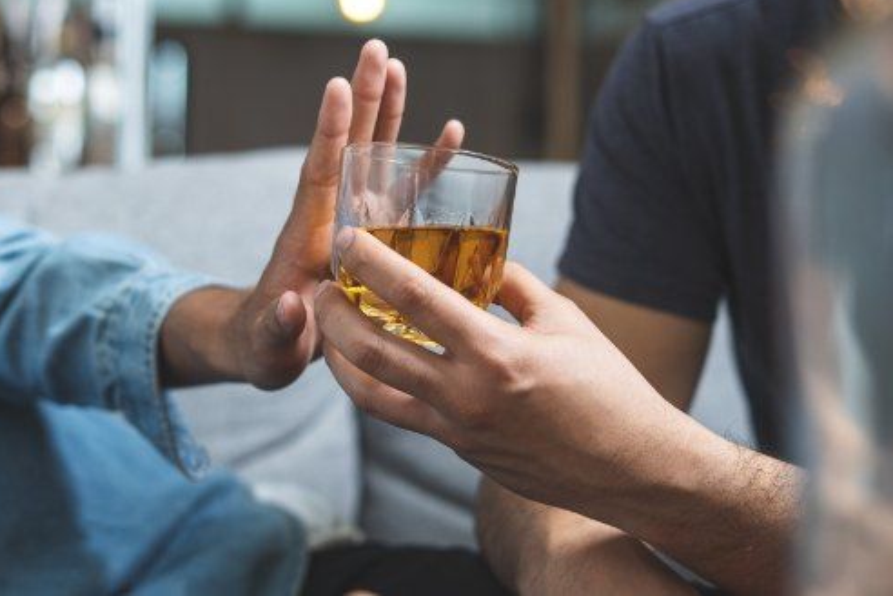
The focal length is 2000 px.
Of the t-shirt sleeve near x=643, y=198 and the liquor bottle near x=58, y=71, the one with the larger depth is the liquor bottle.
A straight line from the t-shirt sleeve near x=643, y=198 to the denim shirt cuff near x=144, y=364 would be 0.4 metres long.
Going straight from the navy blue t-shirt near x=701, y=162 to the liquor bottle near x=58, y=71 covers 1.2 metres.
